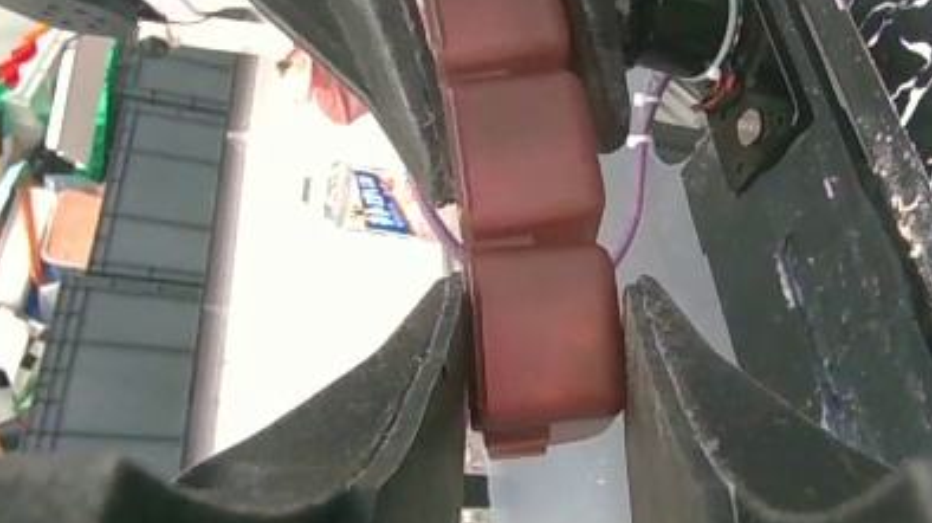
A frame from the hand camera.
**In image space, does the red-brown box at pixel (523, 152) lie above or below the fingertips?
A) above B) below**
A)

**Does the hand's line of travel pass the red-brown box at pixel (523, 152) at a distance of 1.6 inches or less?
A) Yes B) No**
A)

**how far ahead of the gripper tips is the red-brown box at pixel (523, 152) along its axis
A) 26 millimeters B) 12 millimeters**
B)

